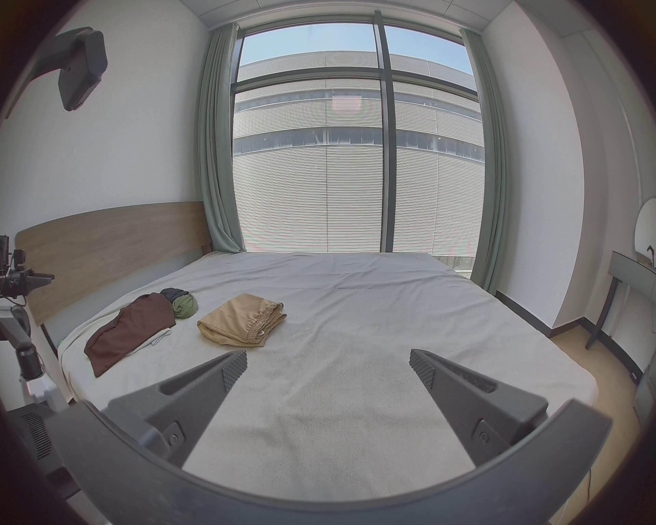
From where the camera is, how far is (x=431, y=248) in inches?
57.38

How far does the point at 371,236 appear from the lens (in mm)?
1561

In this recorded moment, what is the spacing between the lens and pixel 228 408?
0.271 meters

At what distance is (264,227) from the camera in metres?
1.512

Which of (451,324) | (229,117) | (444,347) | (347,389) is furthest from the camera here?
(229,117)

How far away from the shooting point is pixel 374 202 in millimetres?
1479

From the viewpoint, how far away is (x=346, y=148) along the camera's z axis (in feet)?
4.440

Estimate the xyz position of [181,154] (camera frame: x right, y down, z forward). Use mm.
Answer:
(-1198, -889, 1048)

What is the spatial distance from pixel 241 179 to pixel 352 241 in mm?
1154

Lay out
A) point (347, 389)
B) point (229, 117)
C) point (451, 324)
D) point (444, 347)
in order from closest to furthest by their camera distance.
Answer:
point (347, 389) < point (444, 347) < point (451, 324) < point (229, 117)

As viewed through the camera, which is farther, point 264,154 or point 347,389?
point 264,154

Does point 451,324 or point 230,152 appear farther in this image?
point 230,152

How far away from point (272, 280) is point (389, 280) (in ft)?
2.007

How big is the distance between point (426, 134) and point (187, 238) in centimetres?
218.3

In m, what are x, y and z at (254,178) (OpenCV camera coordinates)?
(-0.645, -0.747, 1.404)

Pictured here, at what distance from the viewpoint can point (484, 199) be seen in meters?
1.177

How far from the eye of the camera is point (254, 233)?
1.521 metres

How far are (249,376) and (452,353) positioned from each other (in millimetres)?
525

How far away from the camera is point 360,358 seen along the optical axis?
0.414m

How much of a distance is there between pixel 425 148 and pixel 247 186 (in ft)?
5.226

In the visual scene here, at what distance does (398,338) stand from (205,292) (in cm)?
85.0

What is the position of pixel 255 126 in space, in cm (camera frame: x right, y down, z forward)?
(-65.3, -122.9, 129.0)

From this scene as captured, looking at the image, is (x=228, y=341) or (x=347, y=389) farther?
(x=228, y=341)
